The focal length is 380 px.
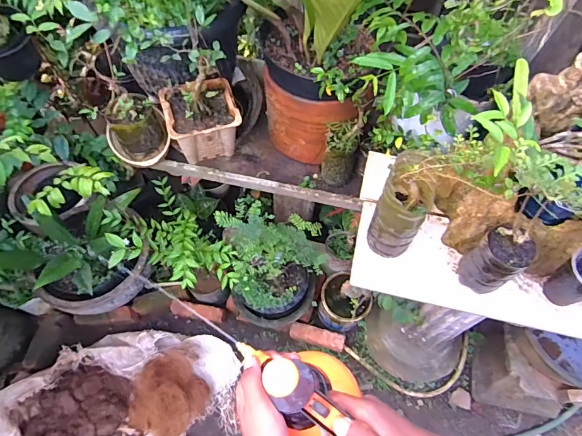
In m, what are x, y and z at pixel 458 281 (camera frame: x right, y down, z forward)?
(0.325, 0.123, 0.740)

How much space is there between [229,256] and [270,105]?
0.449m

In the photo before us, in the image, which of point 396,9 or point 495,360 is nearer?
point 396,9

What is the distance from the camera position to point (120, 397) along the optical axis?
1.346 m

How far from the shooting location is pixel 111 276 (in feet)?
4.041

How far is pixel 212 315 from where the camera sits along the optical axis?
142.7 centimetres

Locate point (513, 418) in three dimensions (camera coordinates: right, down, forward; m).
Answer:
(0.767, 0.689, 1.308)

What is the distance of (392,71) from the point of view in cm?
66.3

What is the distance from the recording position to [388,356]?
1.356 m

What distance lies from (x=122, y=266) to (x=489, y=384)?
1.315 metres

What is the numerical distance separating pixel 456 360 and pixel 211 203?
1076mm

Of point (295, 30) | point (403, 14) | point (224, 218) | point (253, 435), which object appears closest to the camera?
point (253, 435)

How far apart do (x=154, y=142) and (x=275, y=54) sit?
1.274 ft

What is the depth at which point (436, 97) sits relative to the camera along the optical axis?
2.177 ft

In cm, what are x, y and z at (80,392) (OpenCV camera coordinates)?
(-71.4, 59.4, 132.4)

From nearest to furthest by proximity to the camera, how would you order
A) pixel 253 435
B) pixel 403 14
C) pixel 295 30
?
pixel 253 435 < pixel 403 14 < pixel 295 30

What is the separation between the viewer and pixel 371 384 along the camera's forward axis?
1.367m

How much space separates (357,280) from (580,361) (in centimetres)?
70.0

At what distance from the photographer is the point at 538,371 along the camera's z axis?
1103 mm

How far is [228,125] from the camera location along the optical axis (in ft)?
3.117

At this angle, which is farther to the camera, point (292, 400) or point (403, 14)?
point (403, 14)

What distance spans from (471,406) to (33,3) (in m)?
1.740
